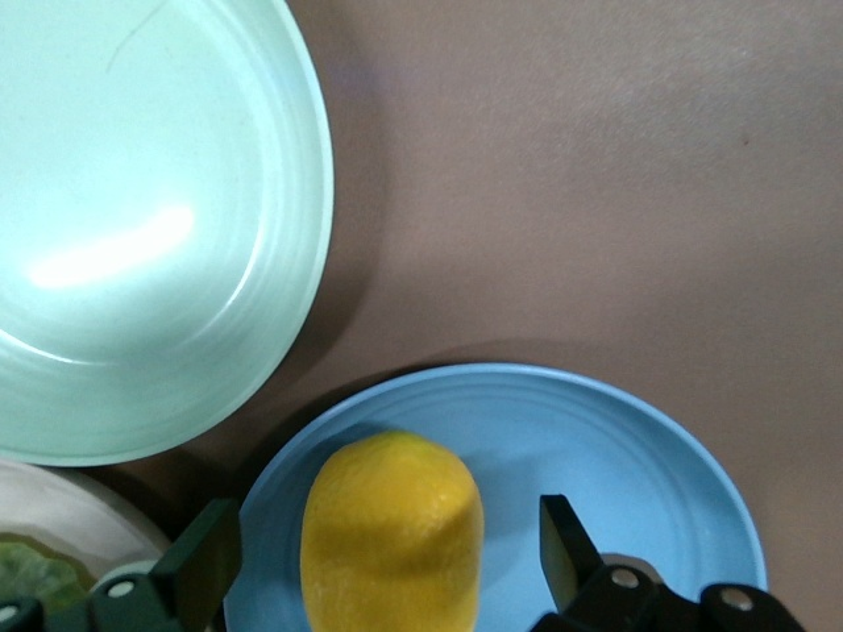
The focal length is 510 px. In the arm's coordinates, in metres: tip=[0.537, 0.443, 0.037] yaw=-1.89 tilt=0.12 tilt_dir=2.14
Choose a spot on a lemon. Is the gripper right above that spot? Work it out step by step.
Lemon: at (393, 510)
Going straight down, the gripper lands at: (391, 503)
Error right in the picture ~ 0.003 m
Error up in the picture ~ 0.007 m
Picture right, in the arm's axes = (cos(yaw), sin(yaw)) = (cos(-1.89), sin(-1.89)) = (-0.314, -0.949)
Picture up, in the arm's axes = (-sin(yaw), cos(yaw)) = (0.949, -0.314)
Move = error right * picture right + error up * picture up = 0.003 * (-0.314, -0.949) + 0.007 * (0.949, -0.314) = (0.006, -0.005) m
Goal = tip + move = (0.537, 0.443) + (0.006, -0.005) = (0.543, 0.438) m
Distance to move = sqrt(0.006**2 + (-0.005)**2) = 0.008 m
Lined up (within 0.02 m)? 0.008 < 0.02, so yes
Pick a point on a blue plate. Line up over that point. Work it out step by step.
Blue plate: at (536, 431)
Going straight down, the gripper lands at: (391, 503)
Error right in the picture ~ 0.049 m
Error up in the picture ~ 0.016 m
Picture right, in the arm's axes = (cos(yaw), sin(yaw)) = (cos(-1.89), sin(-1.89)) = (-0.314, -0.949)
Picture up, in the arm's axes = (-sin(yaw), cos(yaw)) = (0.949, -0.314)
Move = error right * picture right + error up * picture up = 0.049 * (-0.314, -0.949) + 0.016 * (0.949, -0.314) = (0.000, -0.052) m
Goal = tip + move = (0.537, 0.443) + (0.000, -0.052) = (0.537, 0.391) m
Distance to move = sqrt(0.000**2 + (-0.052)**2) = 0.052 m
Lined up before the move (within 0.02 m)? 0.052 >= 0.02, so no
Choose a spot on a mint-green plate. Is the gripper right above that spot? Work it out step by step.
Mint-green plate: at (167, 170)
Going straight down, the gripper lands at: (391, 503)
Error right in the picture ~ -0.072 m
Error up in the picture ~ 0.107 m
Picture right, in the arm's axes = (cos(yaw), sin(yaw)) = (cos(-1.89), sin(-1.89)) = (-0.314, -0.949)
Picture up, in the arm's axes = (-sin(yaw), cos(yaw)) = (0.949, -0.314)
Move = error right * picture right + error up * picture up = -0.072 * (-0.314, -0.949) + 0.107 * (0.949, -0.314) = (0.124, 0.035) m
Goal = tip + move = (0.537, 0.443) + (0.124, 0.035) = (0.661, 0.478) m
Distance to move = sqrt(0.124**2 + 0.035**2) = 0.129 m
Lined up (within 0.02 m)? 0.129 >= 0.02, so no
